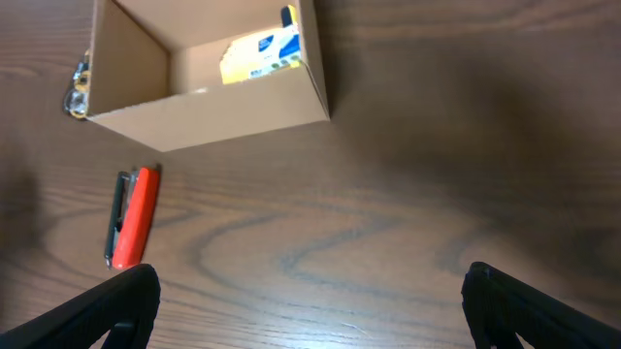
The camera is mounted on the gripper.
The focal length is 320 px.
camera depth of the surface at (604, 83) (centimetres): 26.3
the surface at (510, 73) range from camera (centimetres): 28.3
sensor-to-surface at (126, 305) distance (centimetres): 8.0
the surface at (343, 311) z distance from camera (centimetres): 26.7
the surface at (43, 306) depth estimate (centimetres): 33.6
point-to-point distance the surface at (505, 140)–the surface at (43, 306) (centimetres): 49.2
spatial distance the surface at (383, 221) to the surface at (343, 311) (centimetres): 8.4
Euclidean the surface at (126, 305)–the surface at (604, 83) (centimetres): 36.6
